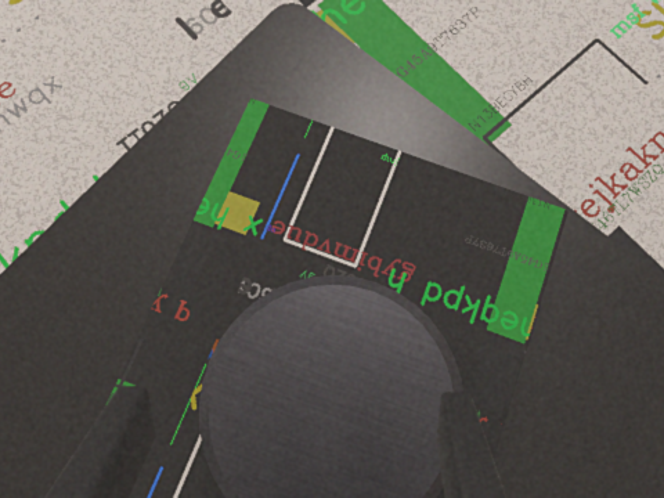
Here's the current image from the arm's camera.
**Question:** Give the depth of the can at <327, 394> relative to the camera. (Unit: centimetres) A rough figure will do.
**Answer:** 18

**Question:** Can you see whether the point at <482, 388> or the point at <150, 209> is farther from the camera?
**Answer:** point at <150, 209>

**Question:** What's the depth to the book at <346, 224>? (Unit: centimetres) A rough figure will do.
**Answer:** 23

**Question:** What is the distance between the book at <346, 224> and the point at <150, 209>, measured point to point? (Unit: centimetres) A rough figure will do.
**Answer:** 9

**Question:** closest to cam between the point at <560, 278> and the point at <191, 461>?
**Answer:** point at <191, 461>

